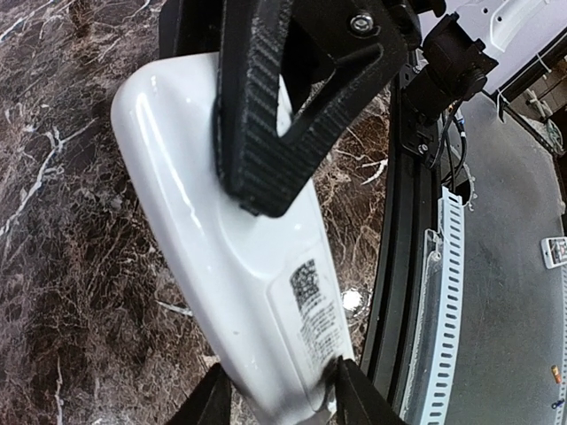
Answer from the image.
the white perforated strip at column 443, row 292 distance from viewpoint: 293 millimeters
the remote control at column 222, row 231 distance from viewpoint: 63 millimeters
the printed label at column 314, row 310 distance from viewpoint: 80 millimeters
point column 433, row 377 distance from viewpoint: 252 millimeters
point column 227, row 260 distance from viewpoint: 64 millimeters
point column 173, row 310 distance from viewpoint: 217 millimeters
